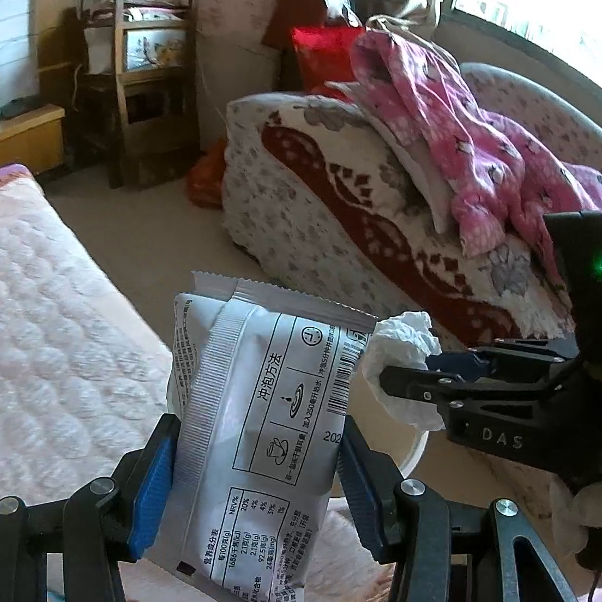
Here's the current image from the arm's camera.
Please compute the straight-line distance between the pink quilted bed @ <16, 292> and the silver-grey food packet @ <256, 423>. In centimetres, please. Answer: about 32cm
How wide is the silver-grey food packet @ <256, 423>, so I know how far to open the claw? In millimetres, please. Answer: about 51mm
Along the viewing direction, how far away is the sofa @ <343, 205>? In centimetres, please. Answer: about 61cm
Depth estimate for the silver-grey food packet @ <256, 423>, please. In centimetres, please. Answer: about 10cm
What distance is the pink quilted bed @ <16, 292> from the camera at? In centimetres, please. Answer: about 29cm
